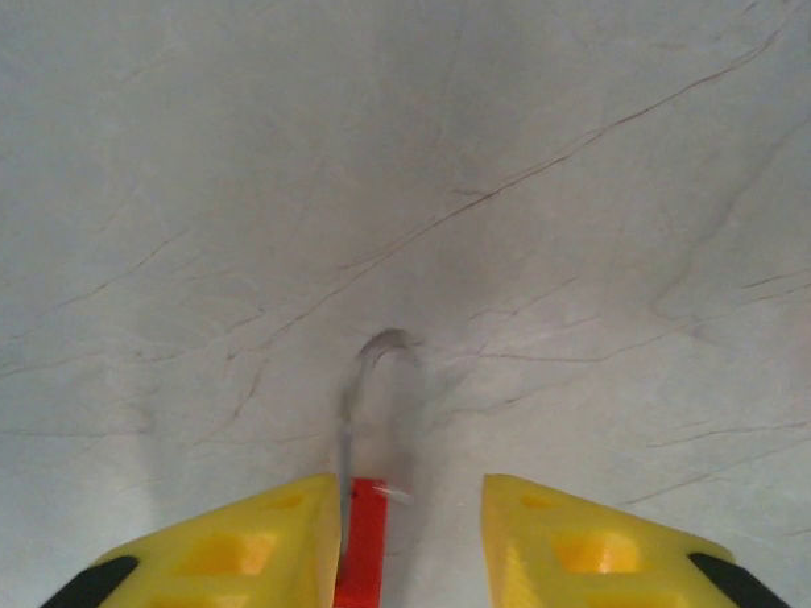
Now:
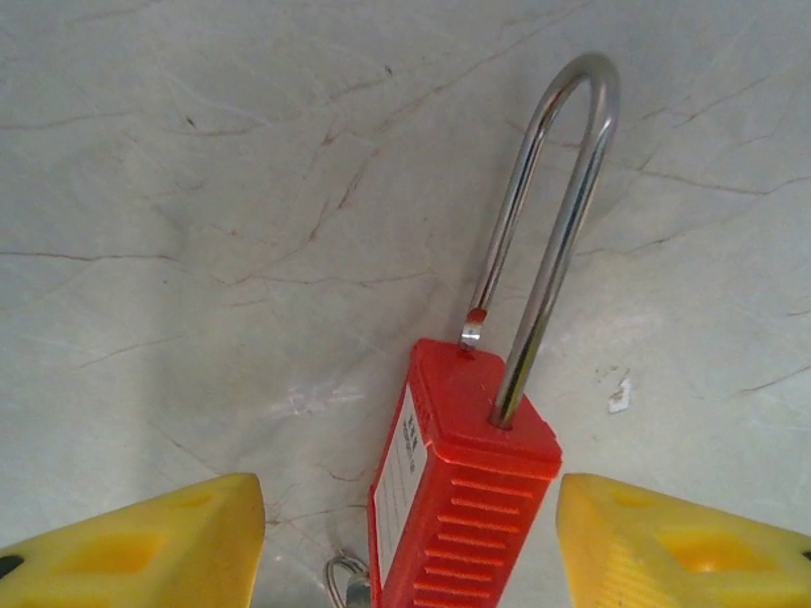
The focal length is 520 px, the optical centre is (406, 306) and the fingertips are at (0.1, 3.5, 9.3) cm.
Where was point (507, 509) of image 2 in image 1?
out of view
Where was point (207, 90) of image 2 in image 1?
[144, 334]
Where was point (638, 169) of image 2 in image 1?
[477, 353]
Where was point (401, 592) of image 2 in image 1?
out of view
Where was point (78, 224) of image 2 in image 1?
[88, 417]
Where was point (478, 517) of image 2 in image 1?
out of view
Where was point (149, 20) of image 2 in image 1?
[99, 299]
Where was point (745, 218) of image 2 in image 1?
[585, 379]
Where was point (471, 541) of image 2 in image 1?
out of view
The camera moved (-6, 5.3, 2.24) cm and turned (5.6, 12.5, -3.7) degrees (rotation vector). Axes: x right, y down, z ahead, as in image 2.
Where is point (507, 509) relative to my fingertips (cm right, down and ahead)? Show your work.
In image 1: out of view, so can't triangulate
Depth by eye ≈ 8.2 cm
Right of the camera = (x − centre x) × depth / focal length = (507 − 406) × 8.2 / 520 = 1.6 cm
Down from the camera = (y − centre y) × depth / focal length = (509 − 306) × 8.2 / 520 = 3.2 cm
Offset = (right, down, depth) − fingertips = (1.6, 3.2, 8.2) − (0.1, 3.5, 9.3) = (1.5, -0.3, -1.1) cm
Between the fingers? yes
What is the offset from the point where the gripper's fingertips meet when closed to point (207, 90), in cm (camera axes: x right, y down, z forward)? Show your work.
In image 1: (144, 334)
Lens distortion: small
With the camera's turn undone = (144, 334) rotated by (-5.6, -12.5, 3.7) degrees = (-26, 370)
Parallax in y = 370 − 90 = 280 px
Pixels from centre = 370 − 306 = 64 px
Depth = (focal length × move down − pixels from centre × move ahead) / parallax = (520 × 5.3 − 64 × 2.24) / 280 = (2756 − 143.36) / 280 = 2612.64 / 280 = 9.3 cm
Right of the camera = (x − centre x) × depth / focal length = (207 − 406) × 9.3 / 520 = -3.6 cm
Down from the camera = (y − centre y) × depth / focal length = (90 − 306) × 9.3 / 520 = -3.9 cm
Offset = (right, down, depth) − fingertips = (-3.6, -3.9, 9.3) − (0.1, 3.5, 9.3) = (-3.7, -7.4, 0.0) cm
Between the fingers? no
